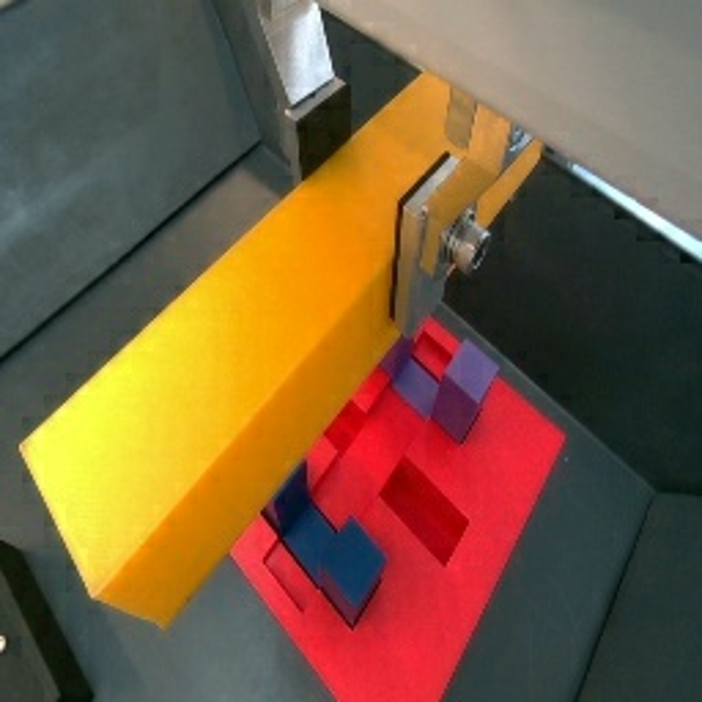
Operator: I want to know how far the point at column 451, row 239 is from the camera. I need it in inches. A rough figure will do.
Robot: 4 inches.
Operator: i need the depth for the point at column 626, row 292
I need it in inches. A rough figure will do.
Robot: 12 inches.
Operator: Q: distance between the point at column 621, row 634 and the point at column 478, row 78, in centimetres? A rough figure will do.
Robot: 38 centimetres.
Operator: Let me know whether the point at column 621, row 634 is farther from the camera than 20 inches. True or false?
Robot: False.
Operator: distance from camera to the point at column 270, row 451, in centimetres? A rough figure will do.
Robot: 11 centimetres.
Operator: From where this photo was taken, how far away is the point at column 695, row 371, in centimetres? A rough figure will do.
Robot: 30 centimetres.
